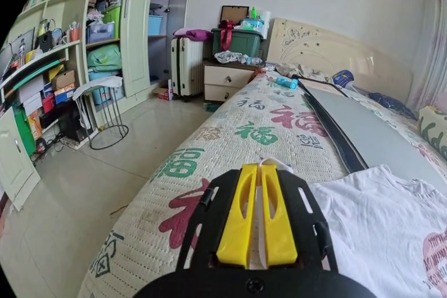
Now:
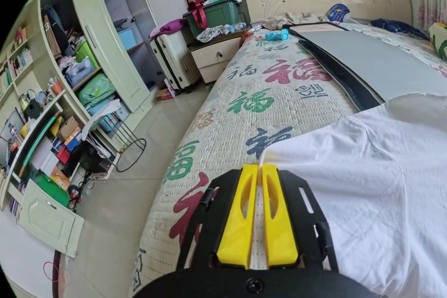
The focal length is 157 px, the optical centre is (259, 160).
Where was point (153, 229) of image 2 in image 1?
[138, 218]
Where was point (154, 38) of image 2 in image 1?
[178, 37]
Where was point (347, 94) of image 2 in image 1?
[338, 151]
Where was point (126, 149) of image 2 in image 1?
[106, 129]
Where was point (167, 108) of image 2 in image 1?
[159, 108]
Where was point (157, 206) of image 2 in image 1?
[148, 196]
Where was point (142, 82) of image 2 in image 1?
[147, 73]
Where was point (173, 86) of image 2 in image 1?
[173, 90]
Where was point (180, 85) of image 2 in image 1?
[181, 91]
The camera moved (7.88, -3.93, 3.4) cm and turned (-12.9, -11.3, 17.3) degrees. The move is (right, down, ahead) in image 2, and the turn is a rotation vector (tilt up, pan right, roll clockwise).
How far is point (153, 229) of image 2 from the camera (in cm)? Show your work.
In image 1: (138, 218)
Lens distortion: too large to triangulate
Estimated depth: about 27.2 cm
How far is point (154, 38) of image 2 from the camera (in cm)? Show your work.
In image 1: (178, 37)
Lens distortion: too large to triangulate
Estimated depth: about 156.8 cm
